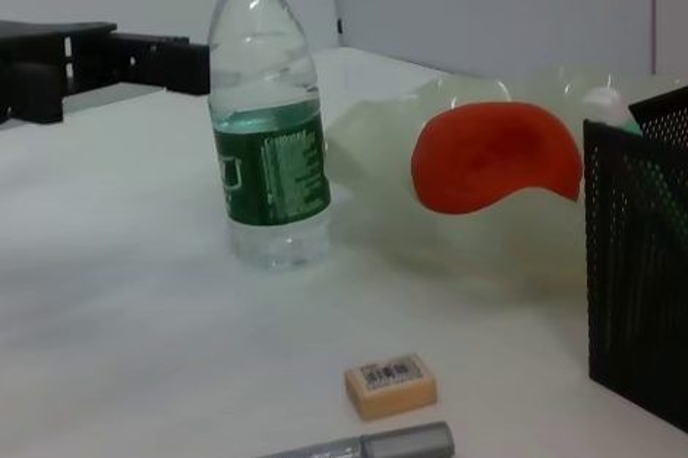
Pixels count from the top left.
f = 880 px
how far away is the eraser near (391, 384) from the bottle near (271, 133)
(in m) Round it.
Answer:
0.15
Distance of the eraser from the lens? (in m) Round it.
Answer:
0.36
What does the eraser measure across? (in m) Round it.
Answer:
0.02
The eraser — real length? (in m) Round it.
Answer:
0.03
